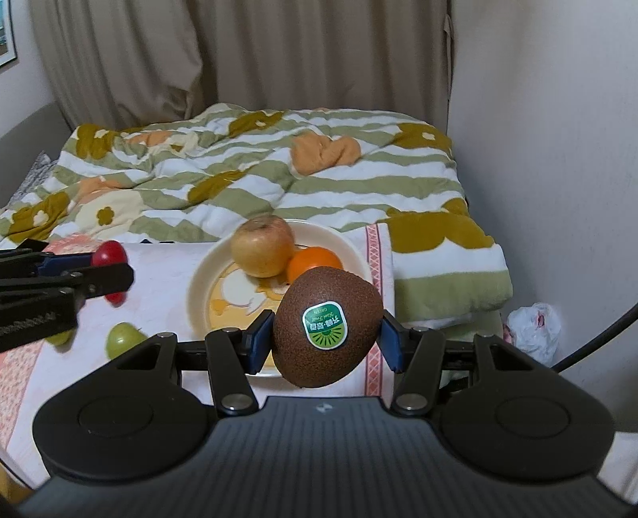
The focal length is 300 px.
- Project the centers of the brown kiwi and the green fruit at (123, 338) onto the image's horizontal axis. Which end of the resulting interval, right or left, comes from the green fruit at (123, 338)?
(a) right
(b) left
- (b) left
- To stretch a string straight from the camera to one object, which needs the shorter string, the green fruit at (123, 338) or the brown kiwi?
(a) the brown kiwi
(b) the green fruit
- (a) the brown kiwi
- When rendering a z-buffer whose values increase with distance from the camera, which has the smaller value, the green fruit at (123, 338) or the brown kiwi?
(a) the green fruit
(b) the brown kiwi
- (b) the brown kiwi
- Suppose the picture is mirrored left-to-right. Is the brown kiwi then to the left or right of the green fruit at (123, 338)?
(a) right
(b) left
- (b) left
